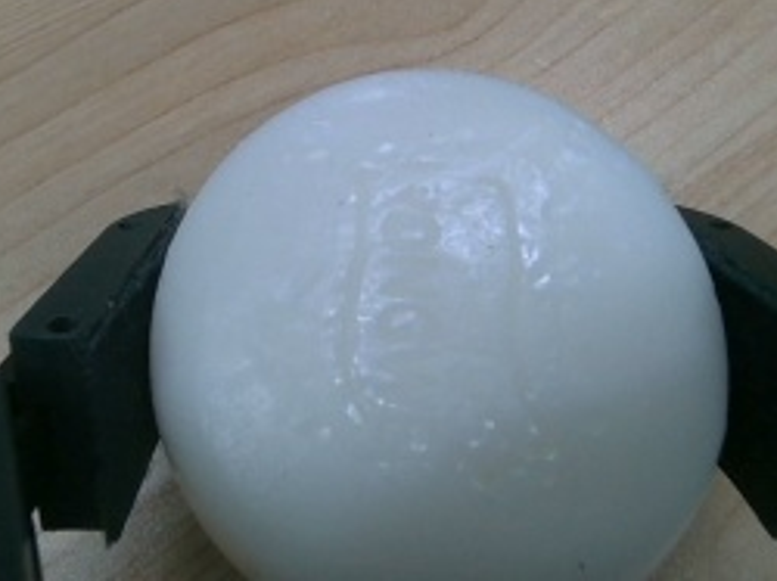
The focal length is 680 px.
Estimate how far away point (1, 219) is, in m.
0.114
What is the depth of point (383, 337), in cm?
6.5
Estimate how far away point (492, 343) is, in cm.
6.5
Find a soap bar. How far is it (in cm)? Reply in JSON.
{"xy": [439, 346], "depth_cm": 6.4}
